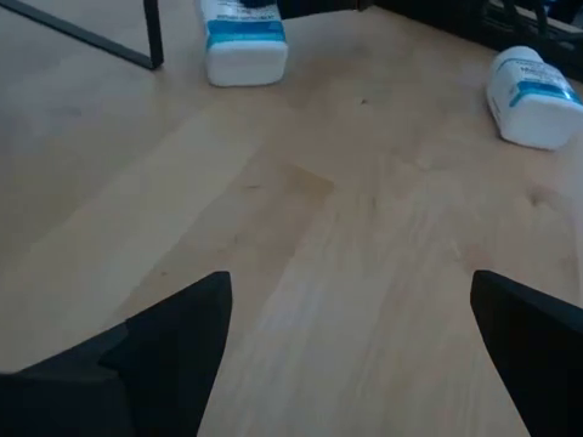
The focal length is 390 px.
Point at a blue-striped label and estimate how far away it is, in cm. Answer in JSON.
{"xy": [226, 30], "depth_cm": 24.4}
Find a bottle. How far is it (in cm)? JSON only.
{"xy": [535, 102], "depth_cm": 26.4}
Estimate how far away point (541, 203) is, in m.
0.249
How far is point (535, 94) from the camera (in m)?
0.264
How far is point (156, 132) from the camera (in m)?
0.219
